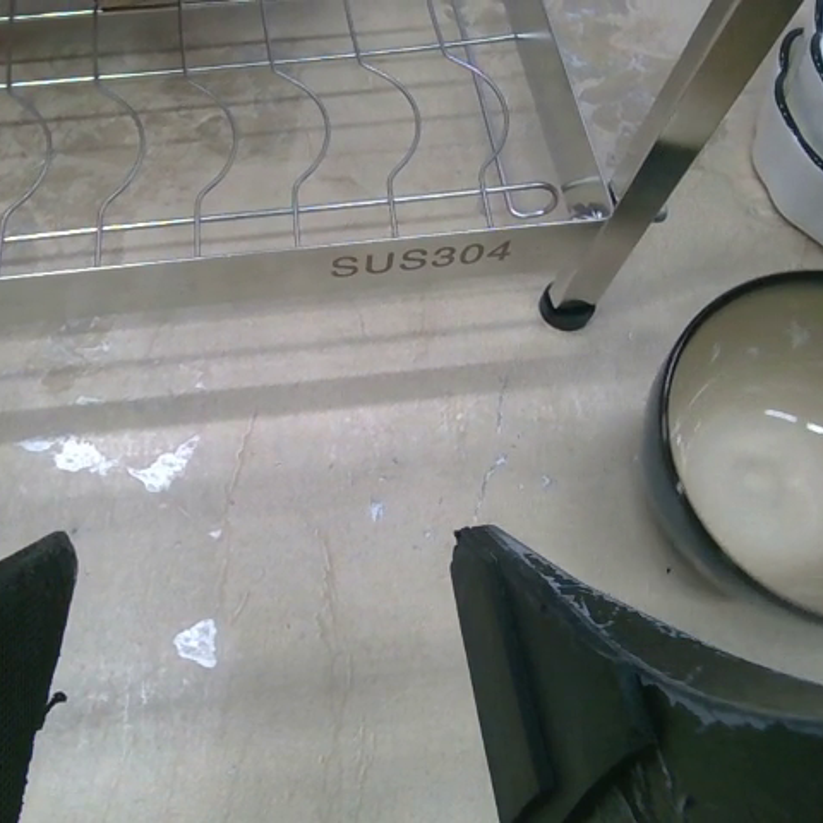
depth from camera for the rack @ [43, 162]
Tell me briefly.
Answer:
About 356 mm.
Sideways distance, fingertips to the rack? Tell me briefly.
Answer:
About 124 mm to the left, I think.
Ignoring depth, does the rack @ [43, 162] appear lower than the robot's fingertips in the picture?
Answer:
No.
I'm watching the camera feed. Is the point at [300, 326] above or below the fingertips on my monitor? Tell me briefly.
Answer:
In the picture, the point at [300, 326] is above the fingertips.
